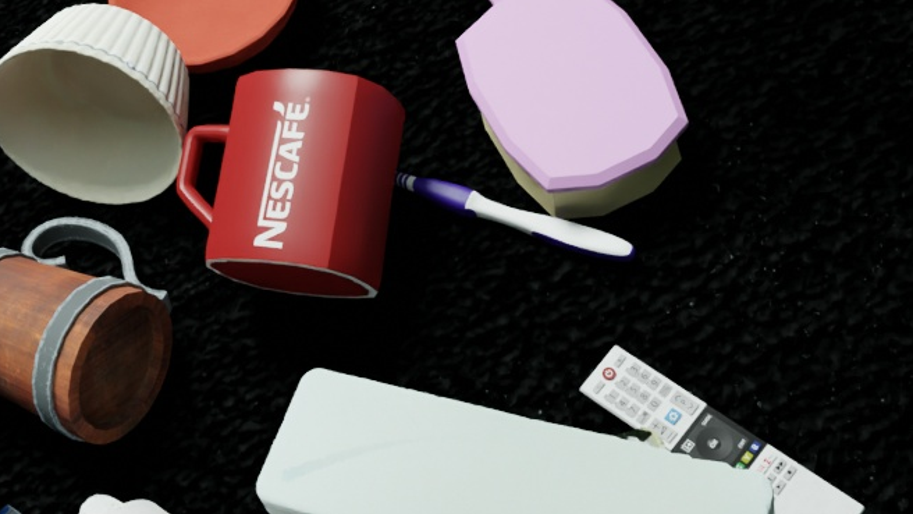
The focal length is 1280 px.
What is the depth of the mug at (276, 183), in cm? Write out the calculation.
Endpoints: (289, 67), (289, 293)
Physical span: about 11.5 cm
Apparent span = 293 - 67 = 226 px
Distance = focal length * physical span / apparent span = 1280 * 11.5 / 226 = 65.1 cm
